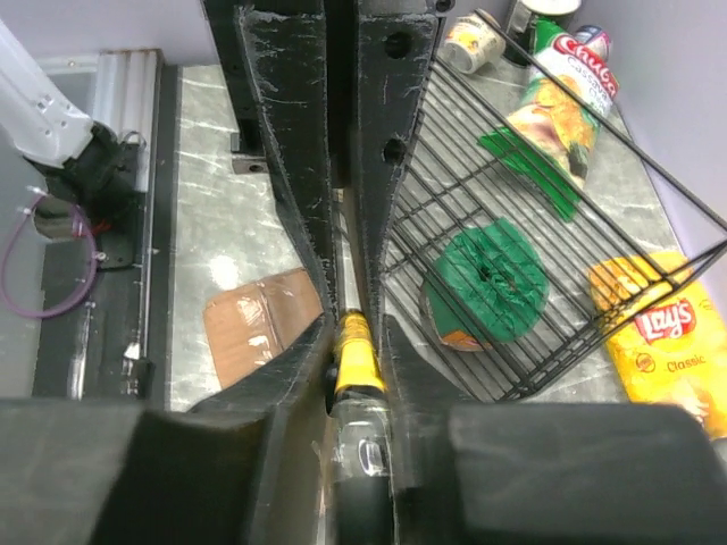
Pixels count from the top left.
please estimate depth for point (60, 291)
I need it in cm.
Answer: Estimated at 56.2 centimeters.
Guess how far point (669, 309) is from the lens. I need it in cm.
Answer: 56.5 centimeters or so.
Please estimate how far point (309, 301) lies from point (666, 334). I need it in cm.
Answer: approx 46.9 centimeters
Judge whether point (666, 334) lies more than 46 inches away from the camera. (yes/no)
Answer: no
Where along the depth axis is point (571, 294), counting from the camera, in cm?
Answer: About 59.6 centimeters.
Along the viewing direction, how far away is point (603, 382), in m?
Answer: Roughly 0.554 meters from the viewpoint.
